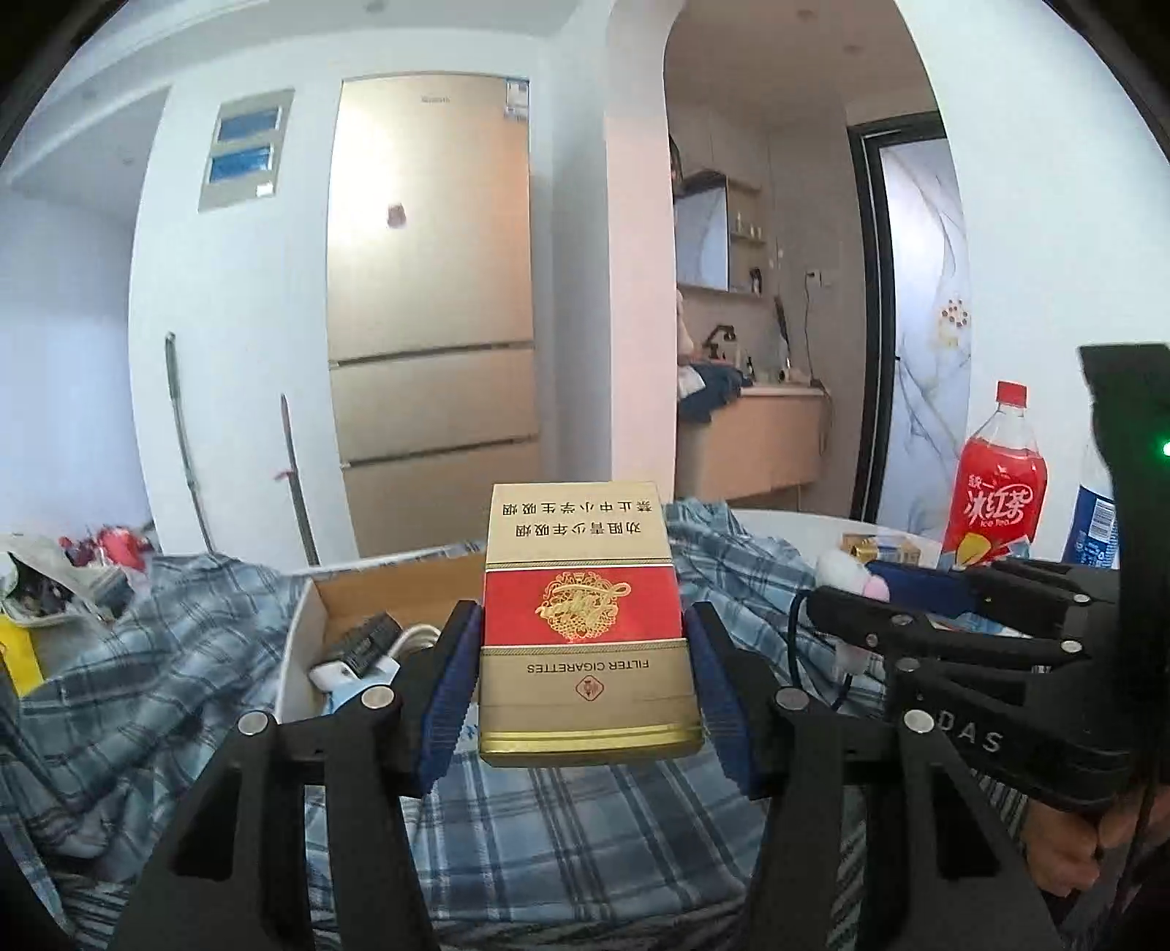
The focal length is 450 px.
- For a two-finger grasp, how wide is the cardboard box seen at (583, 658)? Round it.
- around 0.05 m
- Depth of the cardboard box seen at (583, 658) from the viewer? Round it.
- around 0.11 m
